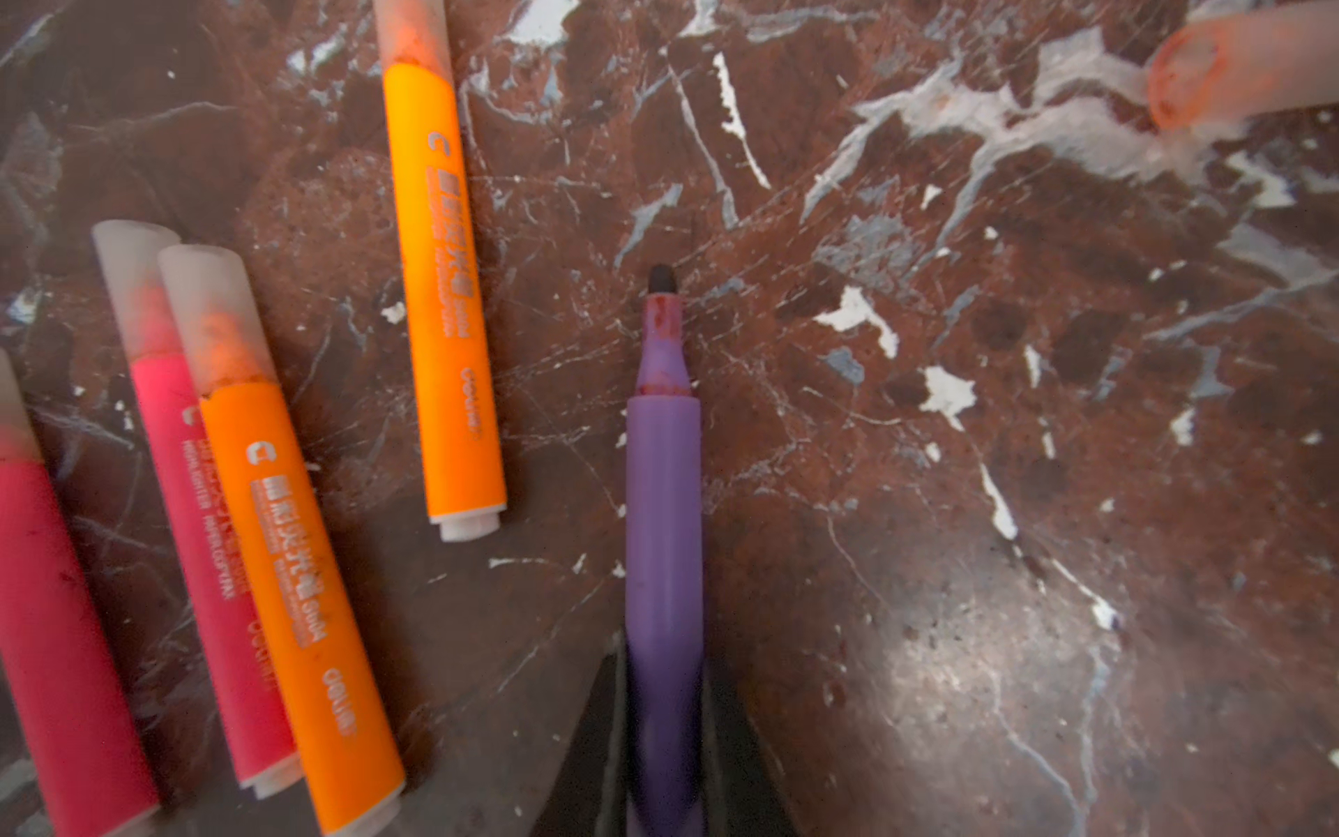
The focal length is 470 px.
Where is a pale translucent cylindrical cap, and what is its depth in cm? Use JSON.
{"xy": [206, 283], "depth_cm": 11.3}
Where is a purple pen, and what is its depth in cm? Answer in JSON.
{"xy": [662, 617], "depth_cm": 8.7}
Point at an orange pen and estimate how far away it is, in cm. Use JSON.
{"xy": [323, 672], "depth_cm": 10.1}
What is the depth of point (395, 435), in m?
0.114
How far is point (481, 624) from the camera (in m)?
0.108
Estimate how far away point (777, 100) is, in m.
0.103
